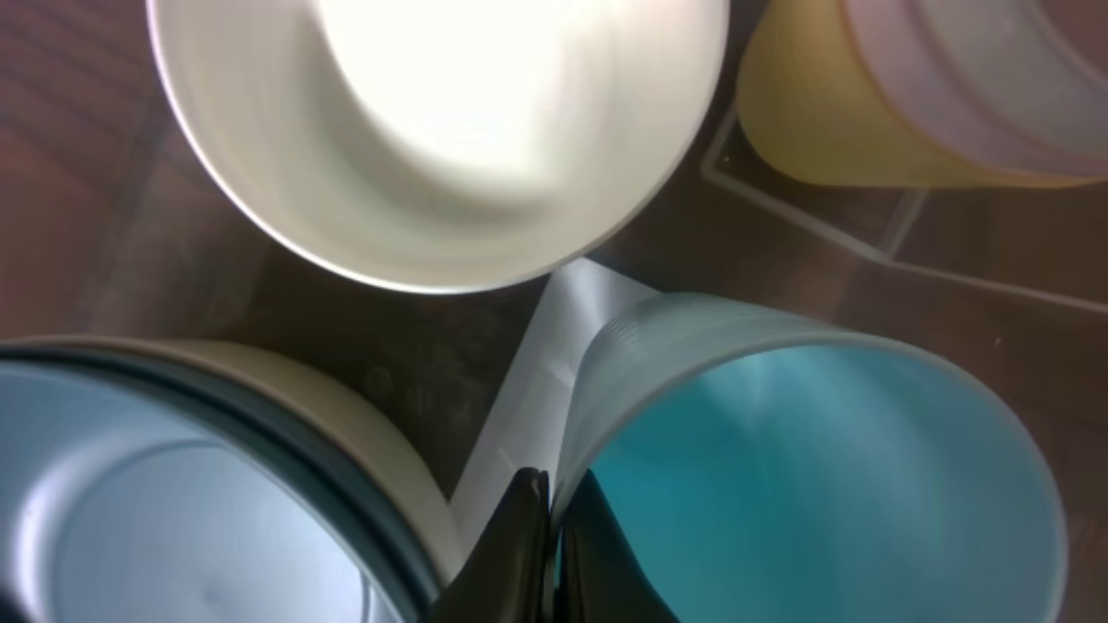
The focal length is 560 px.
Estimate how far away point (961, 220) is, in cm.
19.1
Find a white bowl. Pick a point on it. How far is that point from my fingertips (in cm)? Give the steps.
Where the fingertips would meet: pixel (547, 515), depth ≈ 9.5 cm
White bowl: pixel (425, 208), depth ≈ 15.8 cm
Ahead = object depth - fingertip depth = 15.8 - 9.5 = 6.3 cm
Right of the fingertips ≈ -3.5 cm
Down from the fingertips ≈ -6.3 cm
Total distance = √(ahead² + right² + down²) = √(6.3² + (-3.5)² + (-6.3)²) = 9.6 cm
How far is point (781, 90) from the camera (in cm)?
13.4
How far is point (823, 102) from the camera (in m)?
0.116
